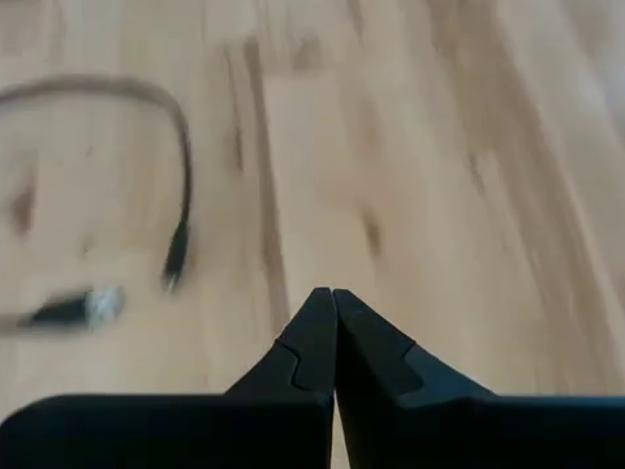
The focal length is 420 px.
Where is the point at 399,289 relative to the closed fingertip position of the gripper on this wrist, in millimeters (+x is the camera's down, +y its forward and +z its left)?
(9, 112, -39)

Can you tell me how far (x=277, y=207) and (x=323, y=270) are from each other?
4.3 cm

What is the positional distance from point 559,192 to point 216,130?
206 millimetres

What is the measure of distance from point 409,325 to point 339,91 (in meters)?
0.148

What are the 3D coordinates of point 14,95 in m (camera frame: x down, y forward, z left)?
(-0.082, 0.243, 0.177)

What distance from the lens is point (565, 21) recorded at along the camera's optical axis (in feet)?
1.010

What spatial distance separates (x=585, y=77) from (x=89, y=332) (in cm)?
34.2

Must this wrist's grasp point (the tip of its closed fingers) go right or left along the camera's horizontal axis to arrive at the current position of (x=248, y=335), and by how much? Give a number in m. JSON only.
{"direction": "left", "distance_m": 0.038}

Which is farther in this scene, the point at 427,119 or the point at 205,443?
the point at 427,119

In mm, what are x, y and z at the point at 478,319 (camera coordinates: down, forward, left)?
(44, 220, -86)

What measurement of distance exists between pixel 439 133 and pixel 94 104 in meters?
0.208

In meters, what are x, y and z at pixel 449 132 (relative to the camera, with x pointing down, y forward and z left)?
(-0.063, 0.263, -0.084)

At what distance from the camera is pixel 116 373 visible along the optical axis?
193 millimetres

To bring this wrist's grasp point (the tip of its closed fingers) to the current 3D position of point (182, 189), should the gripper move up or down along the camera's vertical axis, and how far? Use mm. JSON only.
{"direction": "up", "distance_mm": 45}

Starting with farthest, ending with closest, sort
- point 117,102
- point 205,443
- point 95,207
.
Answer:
point 117,102 → point 95,207 → point 205,443

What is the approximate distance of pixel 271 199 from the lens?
0.768 ft

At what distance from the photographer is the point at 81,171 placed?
22.9cm

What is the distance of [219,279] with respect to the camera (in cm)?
21.5

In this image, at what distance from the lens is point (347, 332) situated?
8.1 centimetres

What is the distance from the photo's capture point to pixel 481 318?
22.1 cm

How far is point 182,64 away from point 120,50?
41 millimetres

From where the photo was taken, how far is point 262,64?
0.879 feet

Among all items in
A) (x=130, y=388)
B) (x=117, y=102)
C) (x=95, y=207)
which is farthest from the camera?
(x=117, y=102)

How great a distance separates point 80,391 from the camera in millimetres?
189

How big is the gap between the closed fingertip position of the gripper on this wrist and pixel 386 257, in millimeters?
124

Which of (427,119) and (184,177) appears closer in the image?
(184,177)
